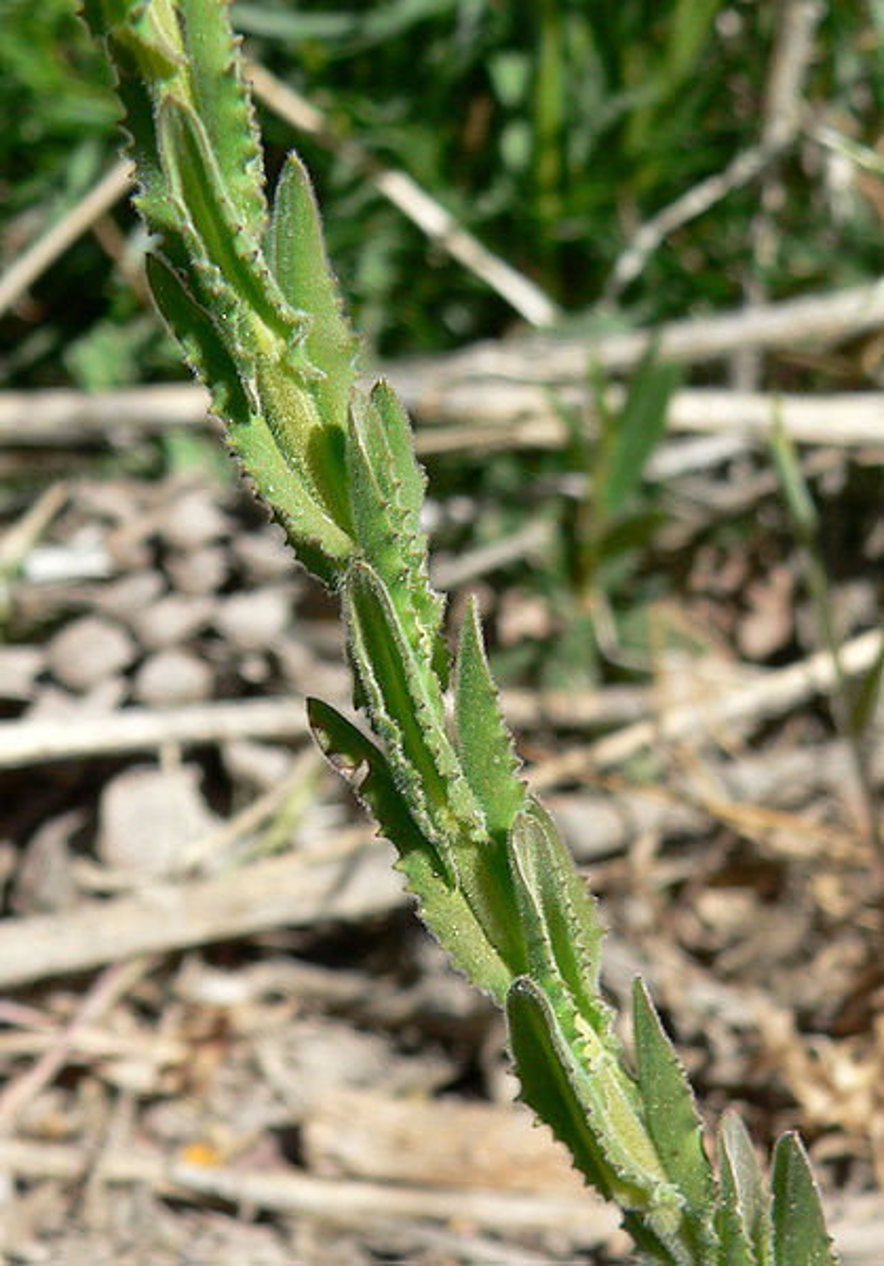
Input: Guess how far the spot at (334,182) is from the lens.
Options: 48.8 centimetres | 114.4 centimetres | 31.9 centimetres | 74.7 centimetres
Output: 31.9 centimetres
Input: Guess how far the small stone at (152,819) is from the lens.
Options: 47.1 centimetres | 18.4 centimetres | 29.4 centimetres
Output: 29.4 centimetres
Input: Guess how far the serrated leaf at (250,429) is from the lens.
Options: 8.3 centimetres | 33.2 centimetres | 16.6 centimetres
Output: 16.6 centimetres
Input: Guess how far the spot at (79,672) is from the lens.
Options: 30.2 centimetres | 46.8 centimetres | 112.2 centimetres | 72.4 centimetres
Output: 30.2 centimetres
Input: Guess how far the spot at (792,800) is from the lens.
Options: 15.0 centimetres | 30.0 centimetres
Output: 30.0 centimetres
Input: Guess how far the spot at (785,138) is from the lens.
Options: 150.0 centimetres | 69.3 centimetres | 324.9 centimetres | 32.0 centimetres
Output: 32.0 centimetres
